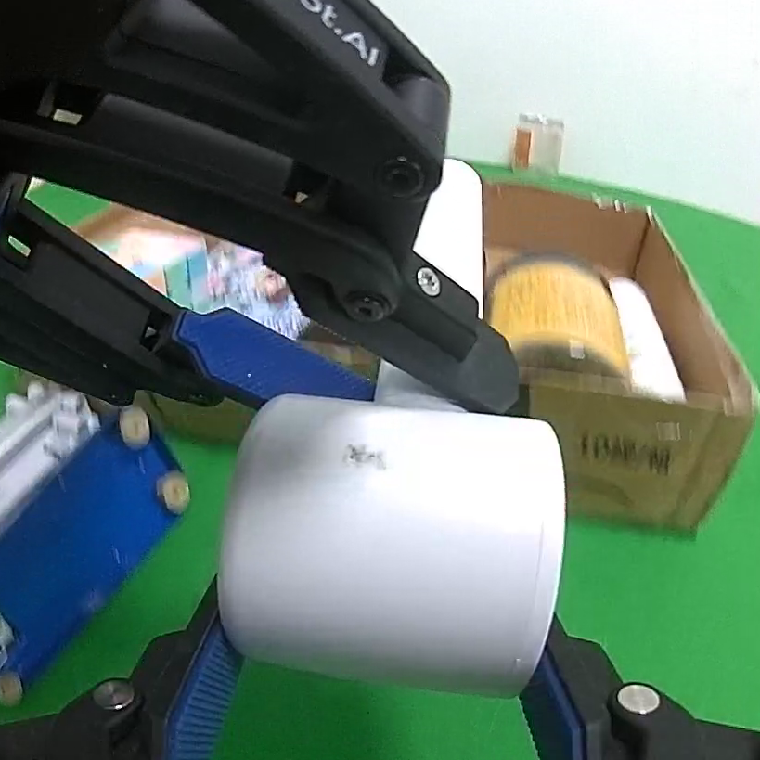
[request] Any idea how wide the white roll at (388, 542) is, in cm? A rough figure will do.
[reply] approx. 6cm
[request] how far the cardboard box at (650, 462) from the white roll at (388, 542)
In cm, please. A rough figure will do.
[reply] approx. 17cm
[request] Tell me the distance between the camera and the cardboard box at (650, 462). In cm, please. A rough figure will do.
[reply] approx. 22cm
